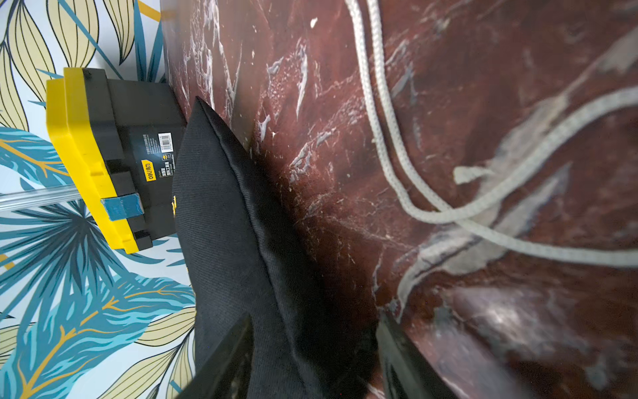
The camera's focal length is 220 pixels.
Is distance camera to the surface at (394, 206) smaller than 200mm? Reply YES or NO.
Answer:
YES.
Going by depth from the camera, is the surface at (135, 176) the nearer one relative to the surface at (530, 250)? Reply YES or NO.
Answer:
NO.
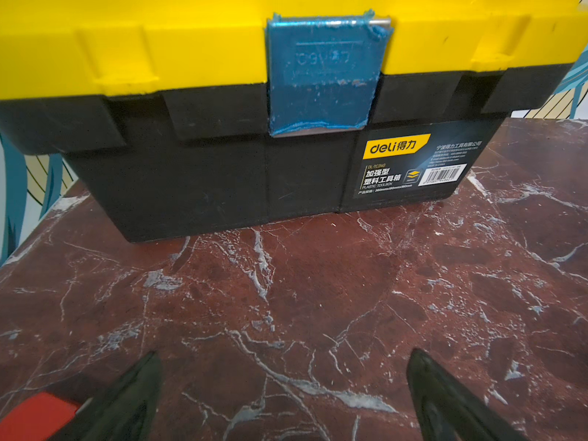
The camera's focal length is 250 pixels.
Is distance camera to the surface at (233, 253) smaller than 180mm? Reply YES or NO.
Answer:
NO.
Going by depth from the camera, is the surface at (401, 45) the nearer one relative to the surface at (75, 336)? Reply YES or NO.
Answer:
YES.
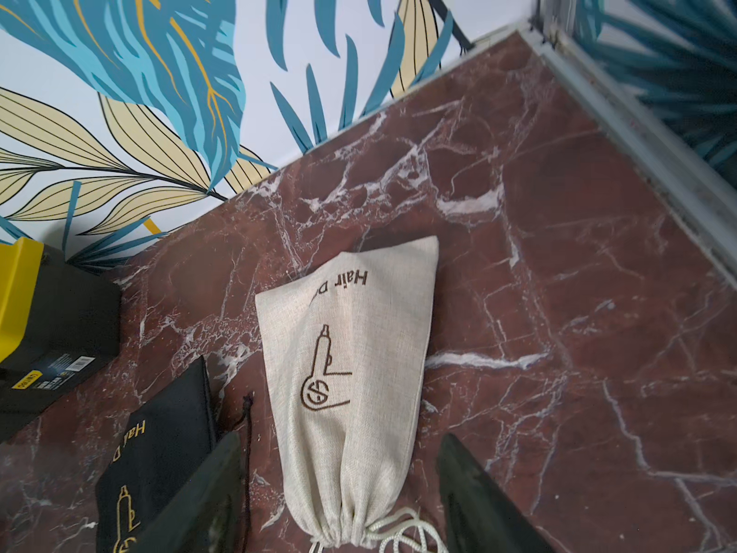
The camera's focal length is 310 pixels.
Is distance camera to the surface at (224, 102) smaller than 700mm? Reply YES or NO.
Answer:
YES.
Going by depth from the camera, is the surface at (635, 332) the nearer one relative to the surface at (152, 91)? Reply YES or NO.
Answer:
YES.
